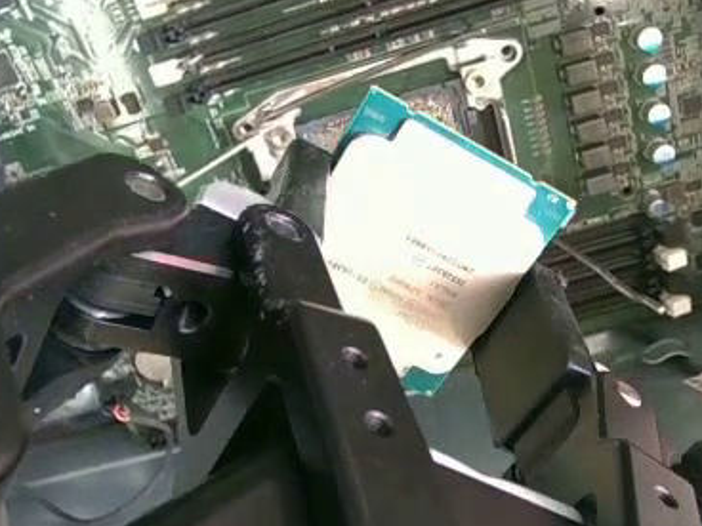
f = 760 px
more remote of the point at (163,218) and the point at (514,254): the point at (514,254)
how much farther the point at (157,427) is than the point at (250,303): 228mm
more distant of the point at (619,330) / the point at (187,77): the point at (619,330)
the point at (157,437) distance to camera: 327mm
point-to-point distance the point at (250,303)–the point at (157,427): 248mm
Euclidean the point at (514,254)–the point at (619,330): 181mm
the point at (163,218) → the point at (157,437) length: 248mm
